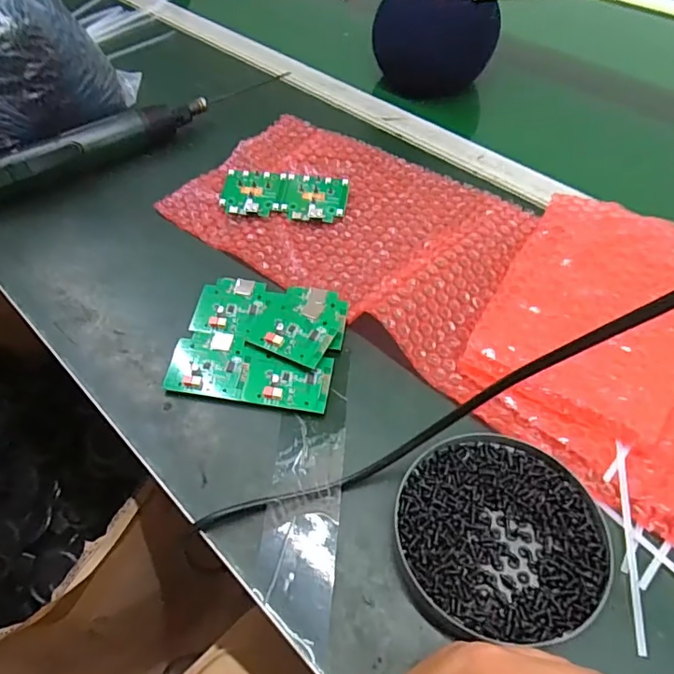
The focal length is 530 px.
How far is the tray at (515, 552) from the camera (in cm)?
30.4
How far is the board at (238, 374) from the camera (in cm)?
38.2
